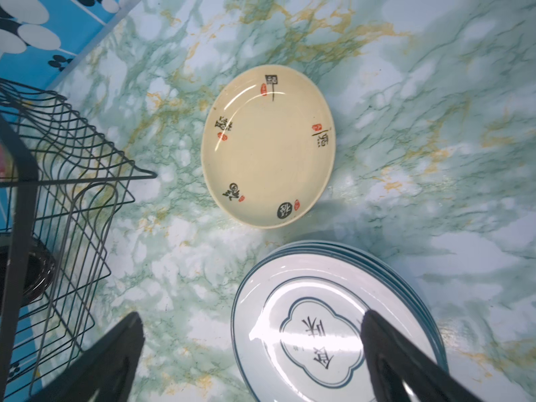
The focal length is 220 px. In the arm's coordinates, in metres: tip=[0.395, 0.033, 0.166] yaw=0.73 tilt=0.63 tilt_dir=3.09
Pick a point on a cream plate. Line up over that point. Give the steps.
Cream plate: pixel (268, 146)
Spot straight below the gripper: (307, 253)
Gap right in the image ≈ -0.050 m
Gap up in the image ≈ 0.094 m
Image right, in the arm's axes = (cos(yaw), sin(yaw)) = (cos(0.73), sin(0.73)) = (0.745, 0.667)
Image up, in the arm's axes = (-sin(yaw), cos(yaw)) = (-0.667, 0.745)
Move = gap right · image right + gap up · image up = -0.050 · (0.745, 0.667) + 0.094 · (-0.667, 0.745) = (-0.100, 0.037) m
Goal = tip + move = (0.395, 0.033) + (-0.100, 0.037) = (0.295, 0.070) m
Distance to move = √((-0.100)² + 0.037²) = 0.107 m
Lined up to begin with (within 0.02 m)? 0.107 ≥ 0.02, so no
